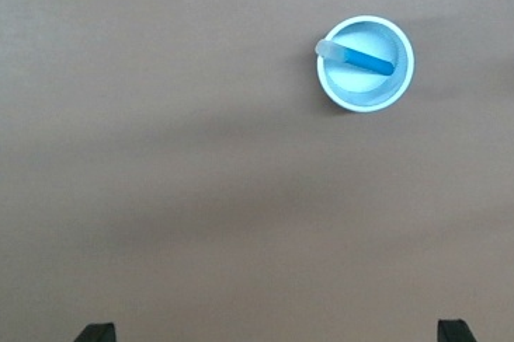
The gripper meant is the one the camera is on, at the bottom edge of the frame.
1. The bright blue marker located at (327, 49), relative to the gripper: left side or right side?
right
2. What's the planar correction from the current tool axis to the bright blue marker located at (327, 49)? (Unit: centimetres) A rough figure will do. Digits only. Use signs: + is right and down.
(3, -10)
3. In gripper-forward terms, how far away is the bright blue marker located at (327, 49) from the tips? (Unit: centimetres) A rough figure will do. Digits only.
40
